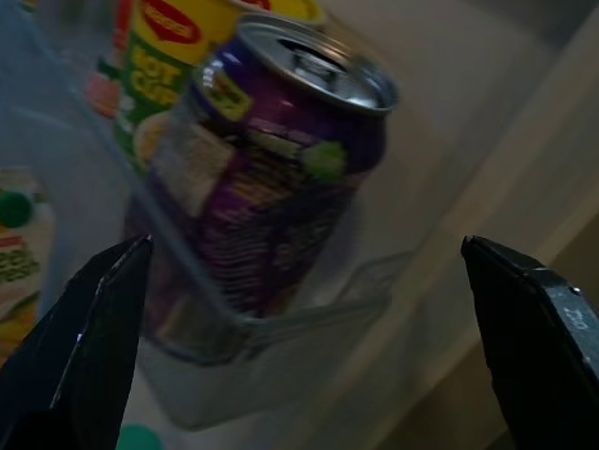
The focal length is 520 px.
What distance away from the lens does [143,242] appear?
0.338 ft

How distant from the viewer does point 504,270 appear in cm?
9.5

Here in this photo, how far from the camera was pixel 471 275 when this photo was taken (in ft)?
0.35

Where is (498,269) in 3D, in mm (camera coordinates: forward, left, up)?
(97, -36, -8)

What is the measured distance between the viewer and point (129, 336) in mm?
94

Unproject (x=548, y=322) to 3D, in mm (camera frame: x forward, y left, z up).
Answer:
(81, -38, -15)

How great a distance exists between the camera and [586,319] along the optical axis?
7.7cm

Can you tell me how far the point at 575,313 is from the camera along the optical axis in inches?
3.06

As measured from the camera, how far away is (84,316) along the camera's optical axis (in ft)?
0.24

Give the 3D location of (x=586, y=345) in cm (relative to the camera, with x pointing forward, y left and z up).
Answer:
(7.4, -4.0, -1.6)

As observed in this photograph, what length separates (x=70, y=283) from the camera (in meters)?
0.08

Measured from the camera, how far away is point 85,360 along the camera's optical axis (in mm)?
69
